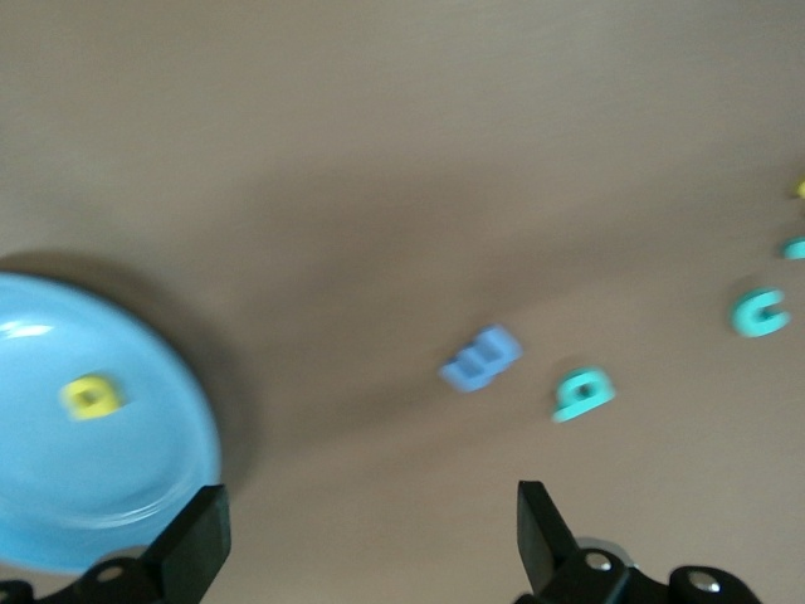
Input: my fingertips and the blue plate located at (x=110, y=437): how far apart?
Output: Close to 0.212 m.
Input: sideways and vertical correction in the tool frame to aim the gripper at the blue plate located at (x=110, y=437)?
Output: The gripper should go 0.169 m left and 0.027 m down.
